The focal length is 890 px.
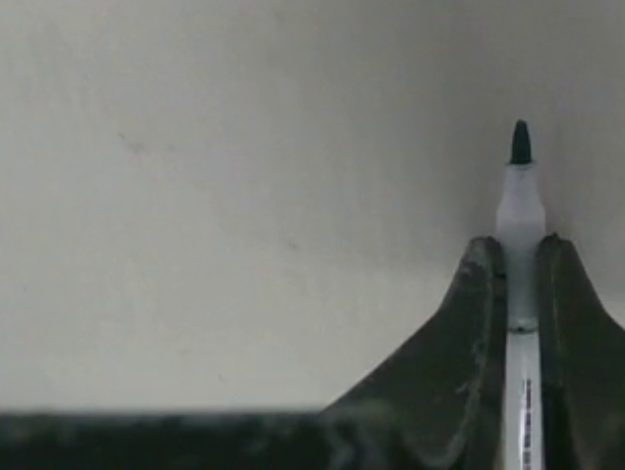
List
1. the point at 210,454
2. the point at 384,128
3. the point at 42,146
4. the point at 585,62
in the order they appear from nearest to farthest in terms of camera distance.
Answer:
the point at 210,454
the point at 585,62
the point at 384,128
the point at 42,146

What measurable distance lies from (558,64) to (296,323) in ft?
0.246

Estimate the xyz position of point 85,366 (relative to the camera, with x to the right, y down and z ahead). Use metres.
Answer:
(-0.046, 0.027, 0.208)

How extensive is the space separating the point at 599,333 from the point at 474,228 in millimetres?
56

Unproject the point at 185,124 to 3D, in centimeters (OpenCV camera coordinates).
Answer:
(-2.1, -2.0, 16.6)

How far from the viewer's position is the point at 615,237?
141mm

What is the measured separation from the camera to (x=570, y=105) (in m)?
0.134

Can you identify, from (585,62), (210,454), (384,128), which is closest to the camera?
(210,454)

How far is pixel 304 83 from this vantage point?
15.2 centimetres

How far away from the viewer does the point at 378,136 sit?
0.151 metres

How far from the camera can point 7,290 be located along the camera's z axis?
20.6 cm

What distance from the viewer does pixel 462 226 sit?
0.153 metres

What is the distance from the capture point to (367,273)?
0.544ft

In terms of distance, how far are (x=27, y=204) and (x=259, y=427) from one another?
163 millimetres

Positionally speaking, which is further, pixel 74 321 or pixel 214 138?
pixel 74 321

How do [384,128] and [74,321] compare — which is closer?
[384,128]

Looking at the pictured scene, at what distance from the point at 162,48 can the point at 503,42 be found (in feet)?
0.198

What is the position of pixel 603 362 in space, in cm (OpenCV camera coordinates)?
(3.0, 1.3, 9.0)

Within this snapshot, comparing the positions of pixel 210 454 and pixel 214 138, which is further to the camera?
pixel 214 138

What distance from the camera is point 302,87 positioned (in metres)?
0.153

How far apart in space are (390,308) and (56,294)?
0.073 meters

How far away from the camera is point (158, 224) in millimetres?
180

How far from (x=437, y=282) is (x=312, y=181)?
2.9cm
